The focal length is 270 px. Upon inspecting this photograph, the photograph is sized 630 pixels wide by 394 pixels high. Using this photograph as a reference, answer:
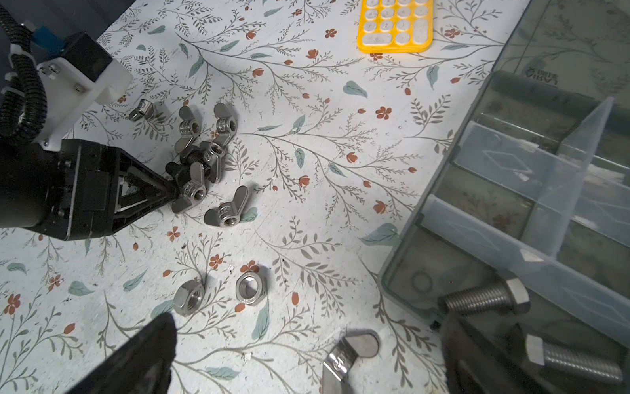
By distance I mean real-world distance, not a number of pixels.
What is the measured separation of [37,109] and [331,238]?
22.5 centimetres

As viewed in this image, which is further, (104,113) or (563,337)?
(104,113)

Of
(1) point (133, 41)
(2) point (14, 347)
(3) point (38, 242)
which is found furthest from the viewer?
(1) point (133, 41)

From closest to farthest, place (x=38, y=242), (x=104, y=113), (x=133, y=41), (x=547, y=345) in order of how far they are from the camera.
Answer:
(x=547, y=345) → (x=38, y=242) → (x=104, y=113) → (x=133, y=41)

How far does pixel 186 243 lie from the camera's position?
0.266 meters

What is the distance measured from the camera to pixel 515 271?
194 millimetres

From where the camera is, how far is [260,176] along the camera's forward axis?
11.01 inches

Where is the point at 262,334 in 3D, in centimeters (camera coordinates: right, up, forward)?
(-4.4, -10.4, 22.6)

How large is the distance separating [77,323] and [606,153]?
1.598ft

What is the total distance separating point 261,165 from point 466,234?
19.7 cm

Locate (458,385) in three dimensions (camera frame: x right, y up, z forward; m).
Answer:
(0.047, -0.057, 0.093)

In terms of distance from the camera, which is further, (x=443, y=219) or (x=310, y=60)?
(x=310, y=60)

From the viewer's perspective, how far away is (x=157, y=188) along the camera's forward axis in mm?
257

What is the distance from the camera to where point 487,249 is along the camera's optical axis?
0.193 meters

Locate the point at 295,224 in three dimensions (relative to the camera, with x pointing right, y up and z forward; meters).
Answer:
(-0.019, -0.023, 0.255)

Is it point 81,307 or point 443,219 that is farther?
point 81,307

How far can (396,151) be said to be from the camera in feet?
0.866

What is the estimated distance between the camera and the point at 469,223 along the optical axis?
177mm

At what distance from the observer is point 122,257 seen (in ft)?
0.897

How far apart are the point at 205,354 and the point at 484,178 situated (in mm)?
275

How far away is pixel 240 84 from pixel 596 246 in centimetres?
37.4

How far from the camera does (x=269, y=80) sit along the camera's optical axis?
0.328 metres

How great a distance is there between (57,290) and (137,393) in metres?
0.296
